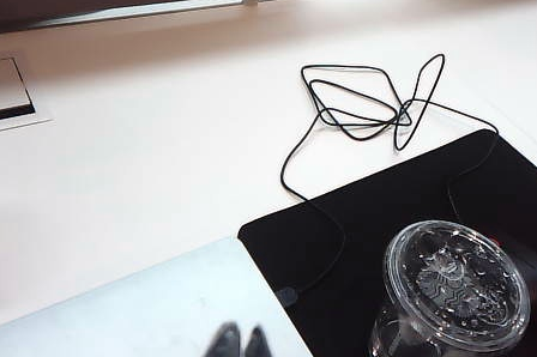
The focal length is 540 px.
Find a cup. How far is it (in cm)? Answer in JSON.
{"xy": [456, 307], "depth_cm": 34.3}
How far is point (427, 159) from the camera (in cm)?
60.5
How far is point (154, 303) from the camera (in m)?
0.401
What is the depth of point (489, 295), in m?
0.355
